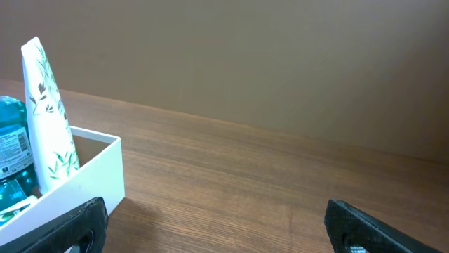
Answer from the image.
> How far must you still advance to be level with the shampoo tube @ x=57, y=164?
5.8 inches.
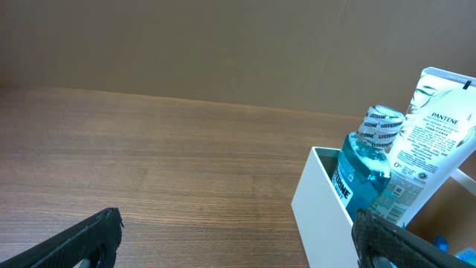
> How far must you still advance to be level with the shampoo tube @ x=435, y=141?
5.8 inches.
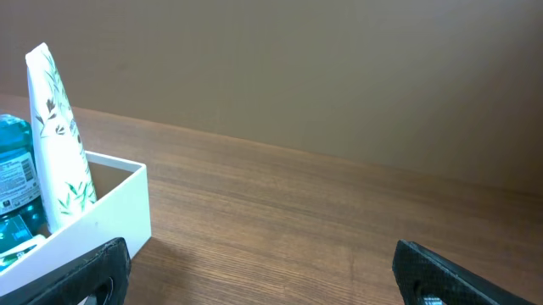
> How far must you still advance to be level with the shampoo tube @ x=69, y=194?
5.8 inches.
